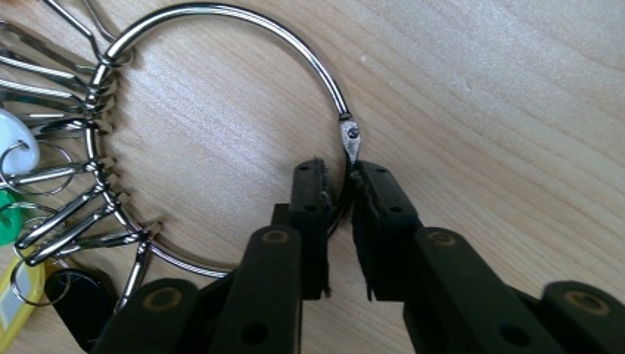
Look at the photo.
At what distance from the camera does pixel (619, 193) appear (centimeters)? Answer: It's about 10.6 cm away.
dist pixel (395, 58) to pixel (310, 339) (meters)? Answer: About 0.110 m.
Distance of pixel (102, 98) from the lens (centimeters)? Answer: The depth is 9.5 cm.
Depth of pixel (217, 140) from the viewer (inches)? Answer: Around 4.1 in.
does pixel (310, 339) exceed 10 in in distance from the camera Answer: No
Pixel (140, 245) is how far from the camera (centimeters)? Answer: The camera is 11.1 cm from pixel (140, 245).
